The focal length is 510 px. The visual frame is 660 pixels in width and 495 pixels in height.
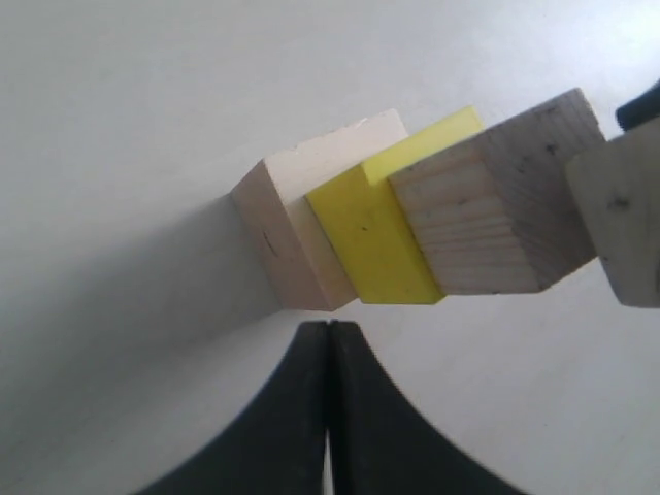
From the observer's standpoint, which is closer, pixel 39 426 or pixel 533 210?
pixel 533 210

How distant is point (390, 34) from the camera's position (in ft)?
1.209

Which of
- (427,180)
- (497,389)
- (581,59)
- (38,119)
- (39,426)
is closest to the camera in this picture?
(427,180)

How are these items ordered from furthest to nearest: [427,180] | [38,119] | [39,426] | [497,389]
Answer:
[497,389], [38,119], [39,426], [427,180]

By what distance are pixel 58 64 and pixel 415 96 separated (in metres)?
0.228

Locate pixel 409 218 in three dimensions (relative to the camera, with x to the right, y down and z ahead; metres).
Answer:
(0.029, -0.002, 0.183)

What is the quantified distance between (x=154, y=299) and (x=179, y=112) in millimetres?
110

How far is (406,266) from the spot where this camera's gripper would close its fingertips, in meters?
0.077

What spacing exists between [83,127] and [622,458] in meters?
0.441

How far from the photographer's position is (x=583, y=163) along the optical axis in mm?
126

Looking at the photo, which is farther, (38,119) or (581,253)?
(38,119)

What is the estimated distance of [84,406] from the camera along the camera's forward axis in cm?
26.3

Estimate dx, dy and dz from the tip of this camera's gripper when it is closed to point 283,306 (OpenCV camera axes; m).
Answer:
(-0.029, 0.018, 0.189)

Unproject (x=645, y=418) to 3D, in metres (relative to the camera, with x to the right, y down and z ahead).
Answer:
(0.250, 0.153, 0.405)

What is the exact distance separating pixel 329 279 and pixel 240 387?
0.102 meters

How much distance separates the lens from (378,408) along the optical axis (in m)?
0.080

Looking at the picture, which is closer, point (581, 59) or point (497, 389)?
point (497, 389)

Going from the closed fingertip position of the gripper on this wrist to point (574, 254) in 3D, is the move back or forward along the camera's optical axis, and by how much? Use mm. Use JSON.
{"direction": "forward", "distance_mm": 24}

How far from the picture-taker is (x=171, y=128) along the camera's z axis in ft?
0.986

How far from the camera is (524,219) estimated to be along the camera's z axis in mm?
142

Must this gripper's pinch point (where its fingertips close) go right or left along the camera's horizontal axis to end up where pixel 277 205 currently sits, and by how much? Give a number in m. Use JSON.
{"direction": "left", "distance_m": 0.026}

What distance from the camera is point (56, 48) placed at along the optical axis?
28.3 centimetres

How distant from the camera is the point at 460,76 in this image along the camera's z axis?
0.387 meters

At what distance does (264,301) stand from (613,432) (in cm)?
29.1

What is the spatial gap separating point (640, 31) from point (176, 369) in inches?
19.31

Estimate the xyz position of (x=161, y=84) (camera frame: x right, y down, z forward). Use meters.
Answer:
(-0.099, -0.083, 0.302)

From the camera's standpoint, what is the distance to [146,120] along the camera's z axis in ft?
0.971
